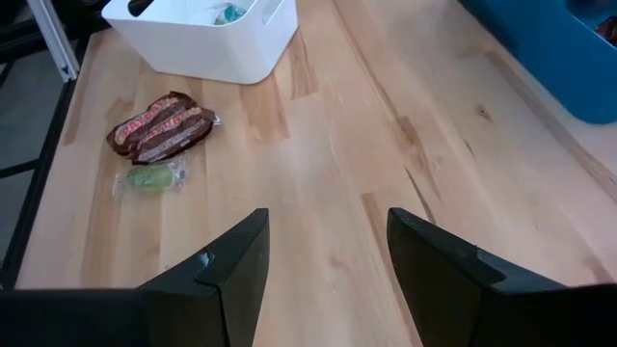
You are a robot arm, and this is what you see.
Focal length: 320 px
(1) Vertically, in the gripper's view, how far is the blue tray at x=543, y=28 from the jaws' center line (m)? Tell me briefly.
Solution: Around 0.075 m up, I think.
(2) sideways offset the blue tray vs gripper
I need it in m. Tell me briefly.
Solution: Probably 0.179 m to the right.
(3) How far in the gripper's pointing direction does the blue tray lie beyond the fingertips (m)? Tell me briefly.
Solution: About 0.181 m.
